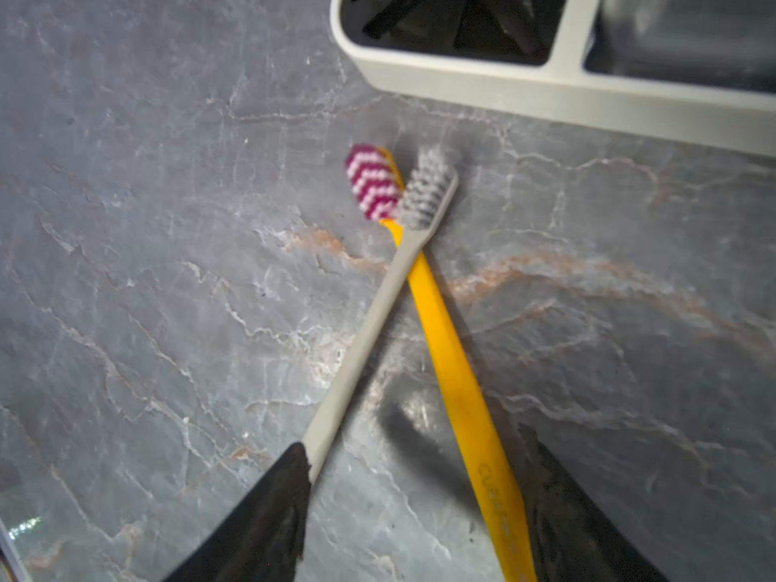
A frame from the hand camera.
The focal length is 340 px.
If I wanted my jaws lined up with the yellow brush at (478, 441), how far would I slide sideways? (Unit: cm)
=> right: 1.9 cm
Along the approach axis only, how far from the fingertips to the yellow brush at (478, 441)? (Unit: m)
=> 0.006 m
